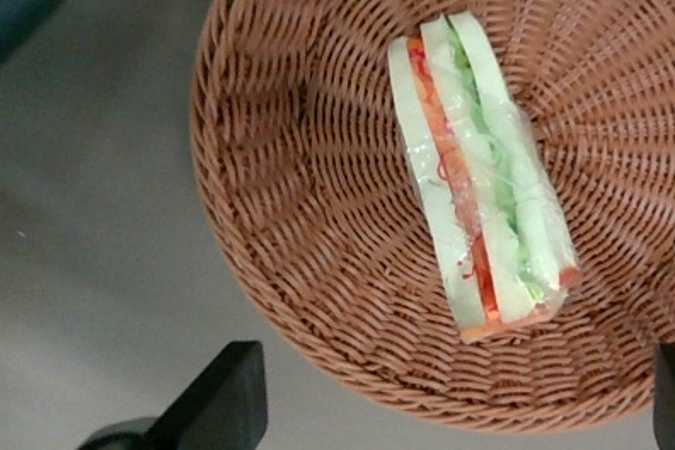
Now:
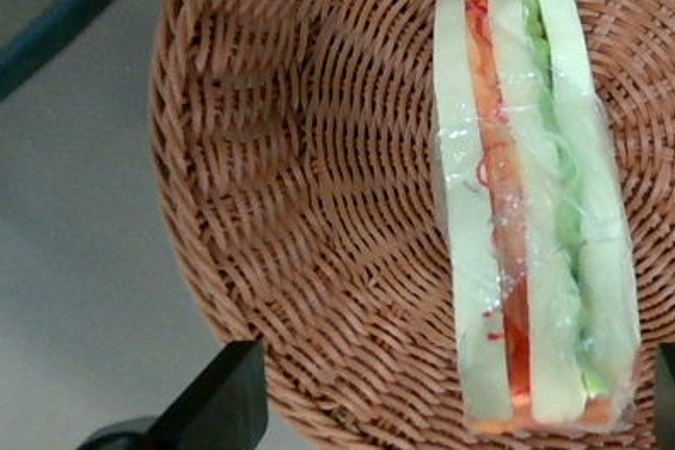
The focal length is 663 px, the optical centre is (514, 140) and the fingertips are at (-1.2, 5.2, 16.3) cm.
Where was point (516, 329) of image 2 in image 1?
[482, 269]
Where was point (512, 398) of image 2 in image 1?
[486, 313]
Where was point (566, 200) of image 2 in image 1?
[499, 178]
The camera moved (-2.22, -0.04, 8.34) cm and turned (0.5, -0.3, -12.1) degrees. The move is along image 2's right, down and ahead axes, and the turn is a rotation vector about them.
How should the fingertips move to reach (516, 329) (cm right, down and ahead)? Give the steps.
Match in image 1: (482, 269)
Lens distortion: small
Corrected for the turn = (482, 269) rotated by (-0.5, 0.3, 12.1) degrees = (458, 266)
Shift in y = 266 - 329 = -63 px
Pixels from centre = 266 - 140 = 126 px
Depth = (focal length * move down - pixels from centre * move ahead) / shift = (663 * (-0.04) - 126 * 8.34) / (-63) = (-26.52 - 1050.84) / (-63) = -1077.36 / (-63) = 17.1 cm
Right of the camera = (x - centre x) * depth / focal length = (516 - 514) * 17.1 / 663 = 0.1 cm
Down from the camera = (y - centre y) * depth / focal length = (329 - 140) * 17.1 / 663 = 4.9 cm
From the fingertips = (right, down, depth) - fingertips = (0.1, 4.9, 17.1) - (-1.2, 5.2, 16.3) = (1.3, -0.3, 0.8) cm
Between the fingers? maybe
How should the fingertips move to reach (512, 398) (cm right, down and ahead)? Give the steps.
Match in image 1: (486, 313)
Lens distortion: small
Corrected for the turn = (486, 313) rotated by (-0.5, 0.3, 12.1) degrees = (453, 310)
Shift in y = 310 - 398 = -88 px
Pixels from centre = 310 - 140 = 170 px
Depth = (focal length * move down - pixels from centre * move ahead) / shift = (663 * (-0.04) - 170 * 8.34) / (-88) = (-26.52 - 1417.8) / (-88) = -1444.32 / (-88) = 16.4 cm
Right of the camera = (x - centre x) * depth / focal length = (512 - 514) * 16.4 / 663 = 0.0 cm
Down from the camera = (y - centre y) * depth / focal length = (398 - 140) * 16.4 / 663 = 6.4 cm
From the fingertips = (right, down, depth) - fingertips = (0.0, 6.4, 16.4) - (-1.2, 5.2, 16.3) = (1.2, 1.2, 0.1) cm
Between the fingers? maybe
